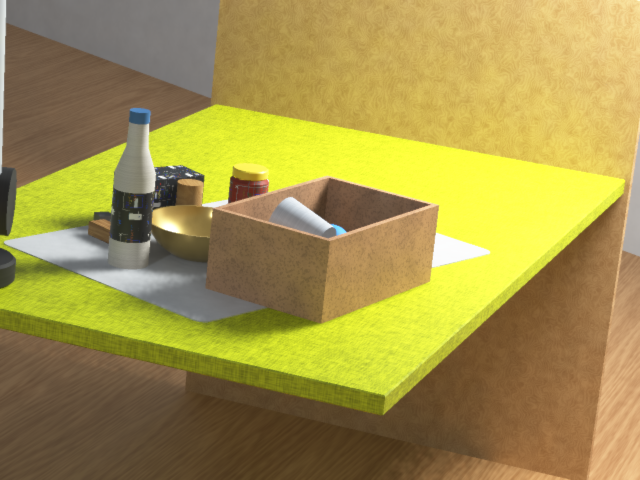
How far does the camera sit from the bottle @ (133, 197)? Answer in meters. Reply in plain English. It's 3.08m away.
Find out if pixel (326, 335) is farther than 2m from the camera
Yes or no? Yes
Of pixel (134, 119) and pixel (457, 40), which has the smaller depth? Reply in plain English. It looks like pixel (134, 119) is nearer.
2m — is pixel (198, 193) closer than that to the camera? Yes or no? No
